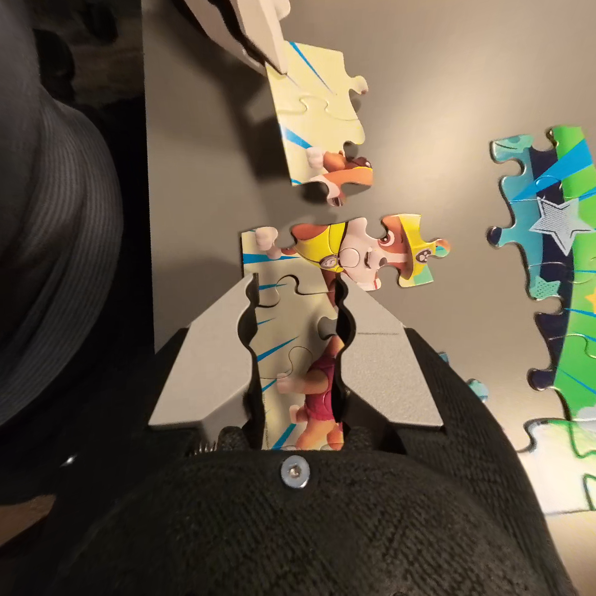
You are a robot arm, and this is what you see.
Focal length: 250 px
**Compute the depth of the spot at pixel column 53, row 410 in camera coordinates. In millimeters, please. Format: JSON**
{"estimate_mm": 212}

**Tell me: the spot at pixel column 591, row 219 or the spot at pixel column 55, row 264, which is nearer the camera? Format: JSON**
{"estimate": "spot at pixel column 591, row 219"}

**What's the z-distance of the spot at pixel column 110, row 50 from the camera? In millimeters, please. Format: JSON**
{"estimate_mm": 1033}

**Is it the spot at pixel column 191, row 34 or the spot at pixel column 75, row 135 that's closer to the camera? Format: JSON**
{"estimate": "spot at pixel column 191, row 34"}

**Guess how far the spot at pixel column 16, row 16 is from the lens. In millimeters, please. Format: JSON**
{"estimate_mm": 155}

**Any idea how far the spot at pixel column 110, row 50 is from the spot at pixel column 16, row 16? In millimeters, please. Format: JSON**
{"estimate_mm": 1360}

